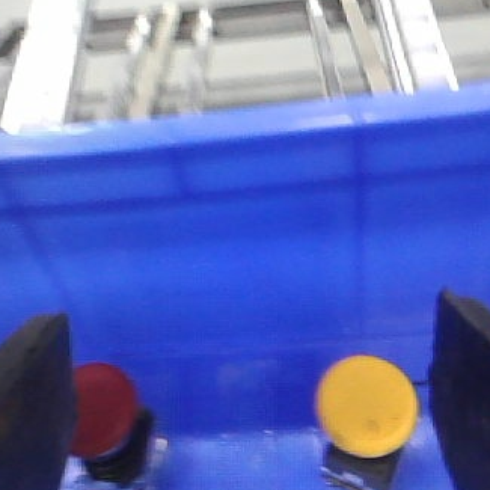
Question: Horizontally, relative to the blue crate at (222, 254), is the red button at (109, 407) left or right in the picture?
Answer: Left

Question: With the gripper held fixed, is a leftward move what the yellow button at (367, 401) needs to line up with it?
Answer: Yep

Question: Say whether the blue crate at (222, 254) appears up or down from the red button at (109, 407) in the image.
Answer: Up

